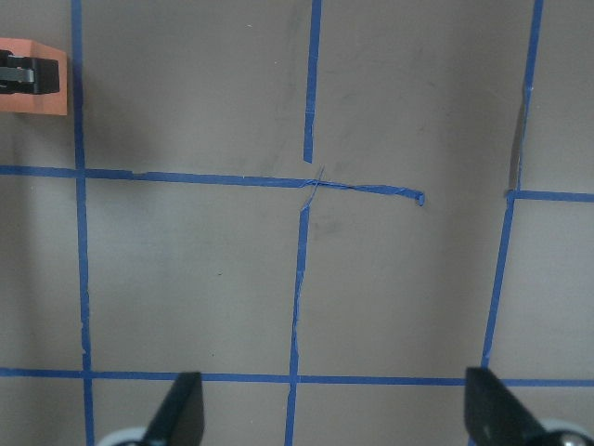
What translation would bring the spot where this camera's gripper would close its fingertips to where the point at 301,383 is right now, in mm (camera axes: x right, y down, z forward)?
(-8, 135, 364)

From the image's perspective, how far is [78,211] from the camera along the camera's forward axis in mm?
469

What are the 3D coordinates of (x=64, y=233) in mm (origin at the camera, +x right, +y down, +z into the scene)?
(-257, 10, 473)

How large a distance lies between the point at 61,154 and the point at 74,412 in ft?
1.001

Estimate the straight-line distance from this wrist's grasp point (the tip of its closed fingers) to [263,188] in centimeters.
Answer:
33.4

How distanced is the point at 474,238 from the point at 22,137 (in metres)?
0.509

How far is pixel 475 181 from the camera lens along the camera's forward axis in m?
0.488

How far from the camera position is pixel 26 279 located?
48.0 centimetres

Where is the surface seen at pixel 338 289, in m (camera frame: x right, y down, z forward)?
(0.047, 0.076, 0.503)

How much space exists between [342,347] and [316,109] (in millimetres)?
278

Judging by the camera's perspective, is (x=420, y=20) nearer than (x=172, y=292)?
Yes

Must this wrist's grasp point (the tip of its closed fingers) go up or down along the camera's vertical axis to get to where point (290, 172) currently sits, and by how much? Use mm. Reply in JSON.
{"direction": "up", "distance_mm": 115}

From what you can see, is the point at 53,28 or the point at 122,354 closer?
the point at 53,28

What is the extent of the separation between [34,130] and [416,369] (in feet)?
1.673

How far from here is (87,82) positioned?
445 mm

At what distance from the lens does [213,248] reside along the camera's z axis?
1.594 feet

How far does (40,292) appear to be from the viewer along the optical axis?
48.4 centimetres

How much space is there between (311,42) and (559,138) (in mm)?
298

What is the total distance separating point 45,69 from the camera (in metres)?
0.341

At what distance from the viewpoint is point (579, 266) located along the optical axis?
51.5 centimetres

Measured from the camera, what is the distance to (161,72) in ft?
1.467

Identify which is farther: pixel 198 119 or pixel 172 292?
pixel 172 292

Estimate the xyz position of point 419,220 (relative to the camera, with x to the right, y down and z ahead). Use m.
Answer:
(0.139, -0.004, 0.493)

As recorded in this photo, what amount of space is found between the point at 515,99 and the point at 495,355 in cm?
30.5

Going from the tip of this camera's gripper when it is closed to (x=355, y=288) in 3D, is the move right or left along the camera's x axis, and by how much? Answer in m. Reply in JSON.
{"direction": "right", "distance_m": 0.055}
